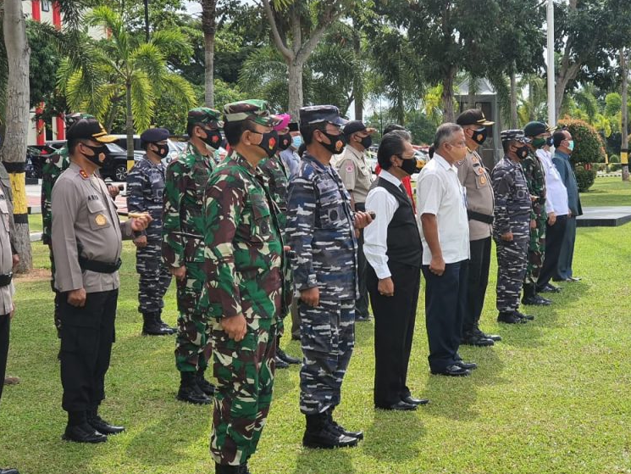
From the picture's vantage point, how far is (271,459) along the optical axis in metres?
5.03

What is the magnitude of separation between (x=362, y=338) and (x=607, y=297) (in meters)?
3.23

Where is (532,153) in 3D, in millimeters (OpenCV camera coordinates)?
(2323, -898, 9538)

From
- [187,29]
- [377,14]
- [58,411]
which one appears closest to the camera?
[58,411]

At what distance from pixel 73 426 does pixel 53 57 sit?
41463 millimetres

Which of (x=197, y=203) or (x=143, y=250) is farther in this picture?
(x=143, y=250)

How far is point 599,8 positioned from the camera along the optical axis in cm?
2857

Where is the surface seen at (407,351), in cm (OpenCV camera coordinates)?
(62, 77, 606)

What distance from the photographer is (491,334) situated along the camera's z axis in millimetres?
8062

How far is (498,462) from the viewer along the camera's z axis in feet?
15.8

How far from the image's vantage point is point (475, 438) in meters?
5.23

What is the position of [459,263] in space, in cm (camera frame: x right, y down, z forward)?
(107, 20, 665)

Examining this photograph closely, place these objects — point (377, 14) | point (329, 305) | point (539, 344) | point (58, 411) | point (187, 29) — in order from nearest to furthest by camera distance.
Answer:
point (329, 305)
point (58, 411)
point (539, 344)
point (377, 14)
point (187, 29)

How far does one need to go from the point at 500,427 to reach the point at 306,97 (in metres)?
27.2

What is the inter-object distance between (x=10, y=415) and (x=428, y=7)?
77.0 ft

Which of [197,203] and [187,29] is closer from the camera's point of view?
[197,203]

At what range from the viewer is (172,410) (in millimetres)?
6049

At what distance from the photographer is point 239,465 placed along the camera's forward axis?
4418mm

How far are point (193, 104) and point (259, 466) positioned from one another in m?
22.7

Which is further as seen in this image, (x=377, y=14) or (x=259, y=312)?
(x=377, y=14)

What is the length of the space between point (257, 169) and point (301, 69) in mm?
16201

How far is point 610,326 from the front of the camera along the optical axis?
814 centimetres

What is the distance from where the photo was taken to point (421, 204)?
644 centimetres
